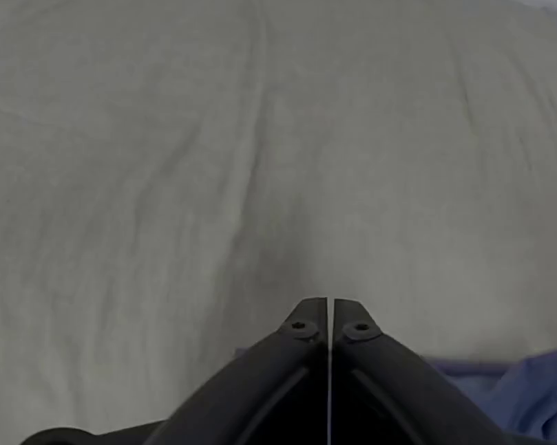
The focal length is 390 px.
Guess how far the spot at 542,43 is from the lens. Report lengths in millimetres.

576

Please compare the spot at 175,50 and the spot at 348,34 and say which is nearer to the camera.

spot at 175,50

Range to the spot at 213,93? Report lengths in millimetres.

362

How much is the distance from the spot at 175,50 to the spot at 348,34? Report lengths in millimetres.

229

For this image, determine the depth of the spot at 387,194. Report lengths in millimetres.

314

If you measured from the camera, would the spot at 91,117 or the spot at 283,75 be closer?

spot at 91,117

